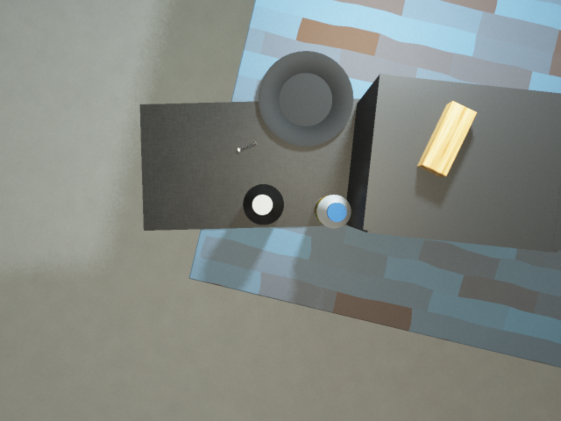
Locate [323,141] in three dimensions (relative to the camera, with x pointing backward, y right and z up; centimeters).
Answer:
(-101.7, 7.5, 12.2)

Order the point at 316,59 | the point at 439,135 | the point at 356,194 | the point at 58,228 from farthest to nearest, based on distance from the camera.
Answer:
the point at 58,228 → the point at 316,59 → the point at 356,194 → the point at 439,135

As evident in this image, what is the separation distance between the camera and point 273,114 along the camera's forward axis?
1.020 m

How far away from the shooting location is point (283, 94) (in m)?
1.026

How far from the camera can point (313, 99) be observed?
102.6 centimetres

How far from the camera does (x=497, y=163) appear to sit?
0.793 meters

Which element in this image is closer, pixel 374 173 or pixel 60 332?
pixel 374 173

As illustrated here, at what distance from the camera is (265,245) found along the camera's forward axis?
3.403 ft

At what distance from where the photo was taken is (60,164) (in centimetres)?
196.6

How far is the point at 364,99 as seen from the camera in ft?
3.058

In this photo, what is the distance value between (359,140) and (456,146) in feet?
0.661

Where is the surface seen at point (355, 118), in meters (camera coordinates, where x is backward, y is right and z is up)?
(-1.027, 0.134, 0.164)

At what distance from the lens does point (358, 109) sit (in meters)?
0.990

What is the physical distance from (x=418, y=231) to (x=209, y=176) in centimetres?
40.9

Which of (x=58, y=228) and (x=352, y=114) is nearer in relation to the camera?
(x=352, y=114)

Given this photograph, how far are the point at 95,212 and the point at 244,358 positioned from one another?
717mm

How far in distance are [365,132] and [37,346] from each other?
1576 millimetres
